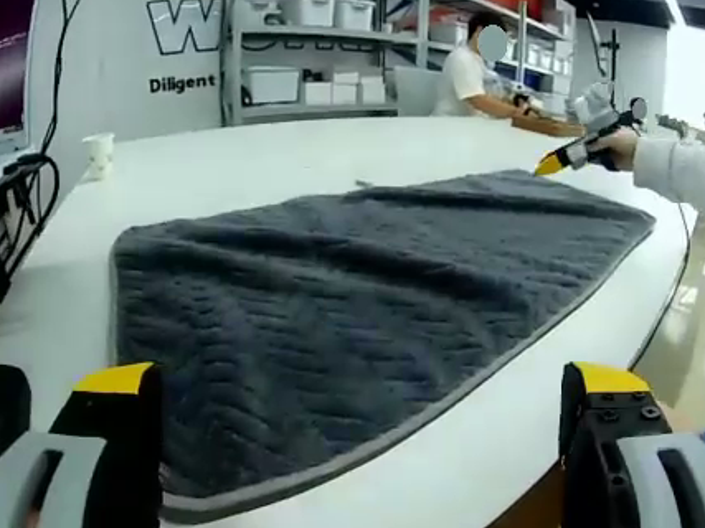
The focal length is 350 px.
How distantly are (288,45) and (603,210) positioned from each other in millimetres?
2816

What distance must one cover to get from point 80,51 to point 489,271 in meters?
2.814

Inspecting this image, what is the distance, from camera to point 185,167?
613 mm

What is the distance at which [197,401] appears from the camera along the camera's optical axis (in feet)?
0.564

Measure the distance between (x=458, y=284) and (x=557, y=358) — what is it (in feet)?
0.333

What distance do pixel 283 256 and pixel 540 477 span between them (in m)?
0.266

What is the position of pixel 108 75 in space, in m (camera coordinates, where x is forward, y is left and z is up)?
(1.795, 1.795, 1.289)

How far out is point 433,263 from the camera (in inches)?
11.50

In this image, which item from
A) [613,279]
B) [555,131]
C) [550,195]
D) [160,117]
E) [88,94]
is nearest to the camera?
[613,279]

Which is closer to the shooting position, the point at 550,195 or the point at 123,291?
the point at 123,291

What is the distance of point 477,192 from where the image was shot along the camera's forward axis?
48.9 centimetres

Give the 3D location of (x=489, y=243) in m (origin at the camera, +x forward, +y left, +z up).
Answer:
(0.348, -0.144, 0.019)

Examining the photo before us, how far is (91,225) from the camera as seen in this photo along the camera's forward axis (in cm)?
37.4

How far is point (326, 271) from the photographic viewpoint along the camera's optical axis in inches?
11.65

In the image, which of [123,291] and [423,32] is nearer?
[123,291]

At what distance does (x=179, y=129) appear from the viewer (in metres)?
2.336

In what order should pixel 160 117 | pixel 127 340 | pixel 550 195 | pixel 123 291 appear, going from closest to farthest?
pixel 127 340
pixel 123 291
pixel 550 195
pixel 160 117

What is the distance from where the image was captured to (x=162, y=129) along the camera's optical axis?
2.264 m

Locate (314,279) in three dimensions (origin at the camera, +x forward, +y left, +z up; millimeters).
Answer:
(283, 31, -13)

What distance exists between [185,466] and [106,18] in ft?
9.346

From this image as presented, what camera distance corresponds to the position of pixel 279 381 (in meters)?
0.193

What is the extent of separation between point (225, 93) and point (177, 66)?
17.85 inches
